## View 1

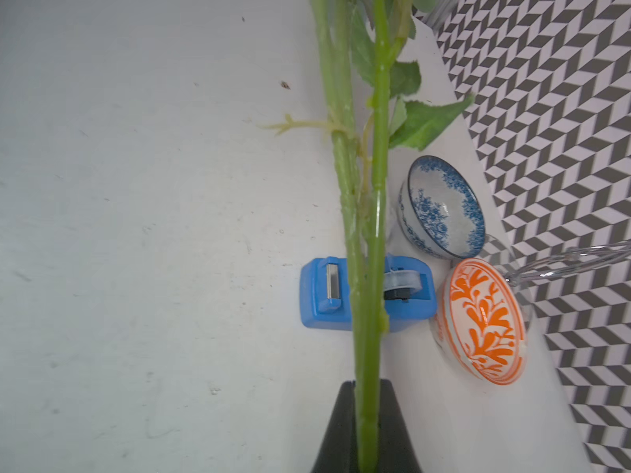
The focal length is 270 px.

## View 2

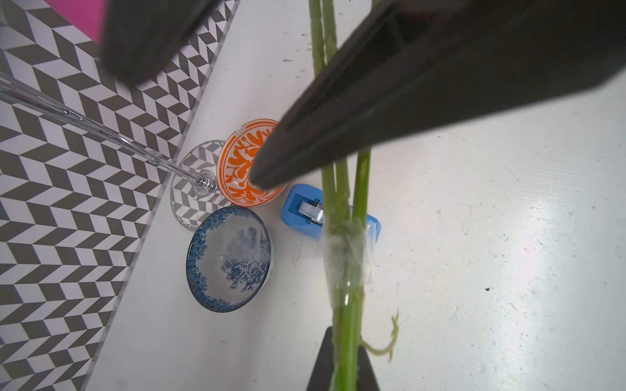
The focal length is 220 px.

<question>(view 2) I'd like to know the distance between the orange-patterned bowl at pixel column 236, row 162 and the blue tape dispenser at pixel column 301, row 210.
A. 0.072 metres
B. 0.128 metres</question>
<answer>B.</answer>
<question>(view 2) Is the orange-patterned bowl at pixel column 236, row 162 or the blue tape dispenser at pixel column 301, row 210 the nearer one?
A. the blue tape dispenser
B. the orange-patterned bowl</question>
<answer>A.</answer>
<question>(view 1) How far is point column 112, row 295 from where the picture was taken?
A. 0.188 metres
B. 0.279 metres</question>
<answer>A.</answer>
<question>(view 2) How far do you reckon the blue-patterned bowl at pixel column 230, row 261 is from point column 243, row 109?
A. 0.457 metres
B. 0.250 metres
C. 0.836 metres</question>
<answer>B.</answer>
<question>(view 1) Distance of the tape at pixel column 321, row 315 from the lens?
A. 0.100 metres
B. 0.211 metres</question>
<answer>B.</answer>
